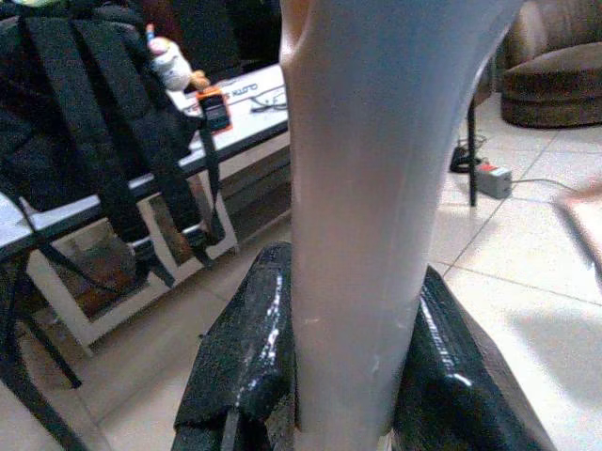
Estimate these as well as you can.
Operator: Compared with the point at (97, 114), is the point at (166, 84) farther from the camera?
Robot: yes
Operator: I'd like to know which is nearer the camera: the point at (322, 421) or the point at (85, 93).
Robot: point at (322, 421)
Operator: How far apart are the point at (69, 67) and the point at (37, 123) in real space, point to point (m)? Digits only.
Robot: 0.111
Operator: depth of the point at (69, 67)
(in m) Digits only.
Robot: 0.450
